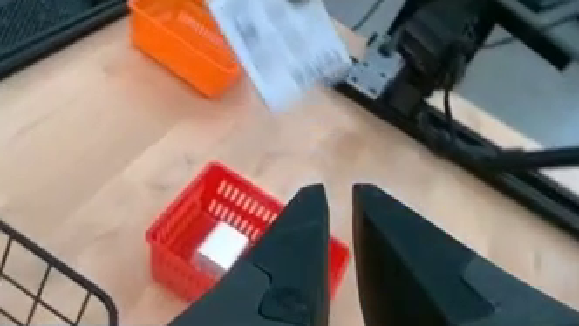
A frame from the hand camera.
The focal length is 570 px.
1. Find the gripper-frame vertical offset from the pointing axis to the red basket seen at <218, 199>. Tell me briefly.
The gripper should go 21.0 cm down.
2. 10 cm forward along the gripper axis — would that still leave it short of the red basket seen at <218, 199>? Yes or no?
Yes
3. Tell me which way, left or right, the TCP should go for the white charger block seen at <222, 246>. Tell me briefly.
For the white charger block seen at <222, 246>, it's left.
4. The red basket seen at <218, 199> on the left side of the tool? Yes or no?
Yes
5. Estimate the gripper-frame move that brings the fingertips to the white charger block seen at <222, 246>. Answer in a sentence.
Move 6.5 cm to the left, 23.0 cm down and 32.4 cm forward.
